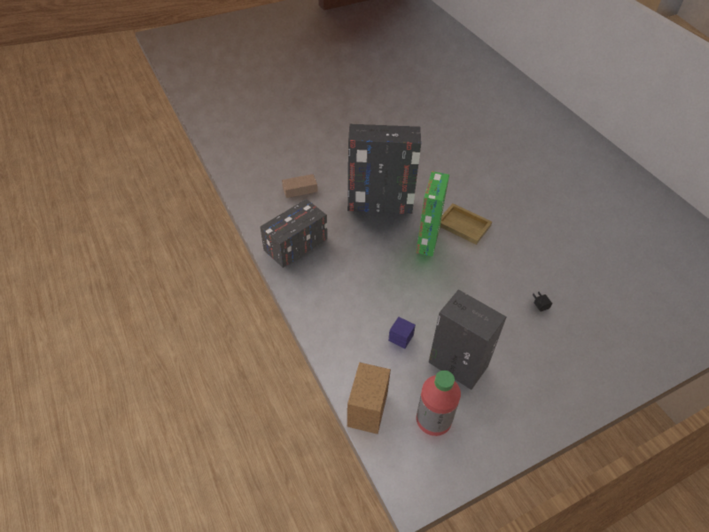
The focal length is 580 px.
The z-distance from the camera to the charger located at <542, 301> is 3.8 ft.
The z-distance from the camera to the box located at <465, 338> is 3.2 ft.
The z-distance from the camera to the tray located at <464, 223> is 4.3 ft.
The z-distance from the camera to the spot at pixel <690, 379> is 3.6 ft.
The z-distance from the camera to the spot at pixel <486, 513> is 4.9 ft.
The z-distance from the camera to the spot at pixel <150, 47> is 5.9 ft.
